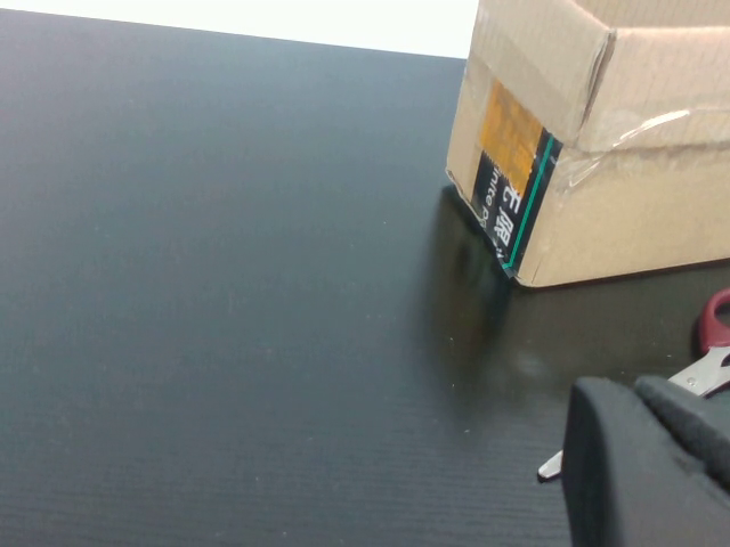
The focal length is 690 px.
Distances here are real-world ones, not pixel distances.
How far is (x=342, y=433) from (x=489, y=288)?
120 millimetres

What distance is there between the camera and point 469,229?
382 millimetres

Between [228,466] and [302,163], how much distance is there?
0.709ft

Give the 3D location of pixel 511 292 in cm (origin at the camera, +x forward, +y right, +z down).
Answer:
(34.5, 7.5, 0.2)

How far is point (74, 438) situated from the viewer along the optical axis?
0.25 m

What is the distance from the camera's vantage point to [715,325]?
1.073ft

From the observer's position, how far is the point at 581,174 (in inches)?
11.74

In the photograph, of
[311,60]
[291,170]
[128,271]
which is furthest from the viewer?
[311,60]

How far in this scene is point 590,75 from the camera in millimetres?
266

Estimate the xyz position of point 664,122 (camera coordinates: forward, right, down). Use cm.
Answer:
(28.8, 12.5, -6.9)

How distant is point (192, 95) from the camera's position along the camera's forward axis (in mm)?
466

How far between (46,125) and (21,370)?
19.8 centimetres

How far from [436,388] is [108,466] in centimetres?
13.0

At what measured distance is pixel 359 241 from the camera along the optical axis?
363 mm

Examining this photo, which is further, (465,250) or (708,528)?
(465,250)

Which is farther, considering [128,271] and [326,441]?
[128,271]

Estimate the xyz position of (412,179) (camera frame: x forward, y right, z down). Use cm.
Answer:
(41.6, 3.1, -6.6)

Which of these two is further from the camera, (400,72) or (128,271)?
(400,72)

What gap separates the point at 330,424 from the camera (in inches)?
10.62

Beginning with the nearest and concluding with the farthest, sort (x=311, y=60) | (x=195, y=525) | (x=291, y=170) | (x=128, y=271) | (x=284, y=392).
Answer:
(x=195, y=525)
(x=284, y=392)
(x=128, y=271)
(x=291, y=170)
(x=311, y=60)

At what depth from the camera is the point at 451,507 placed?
0.25m

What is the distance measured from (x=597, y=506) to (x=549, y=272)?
0.908ft
